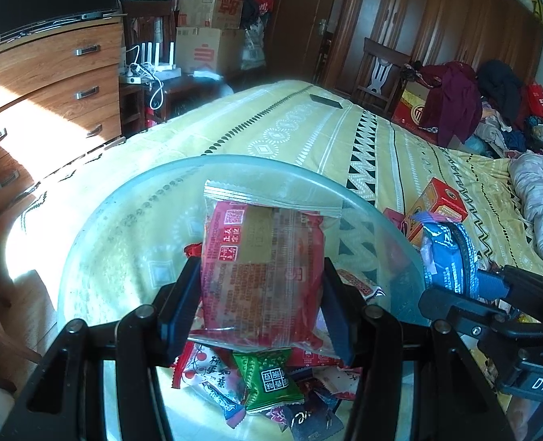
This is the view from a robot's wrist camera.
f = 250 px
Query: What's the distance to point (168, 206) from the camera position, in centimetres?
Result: 34.8cm
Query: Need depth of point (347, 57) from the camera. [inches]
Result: 65.1in
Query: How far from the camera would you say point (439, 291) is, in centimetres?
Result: 10.0cm
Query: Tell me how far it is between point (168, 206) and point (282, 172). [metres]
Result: 0.177m
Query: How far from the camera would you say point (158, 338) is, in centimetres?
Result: 6.7cm
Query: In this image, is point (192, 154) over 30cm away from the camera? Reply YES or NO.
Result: YES
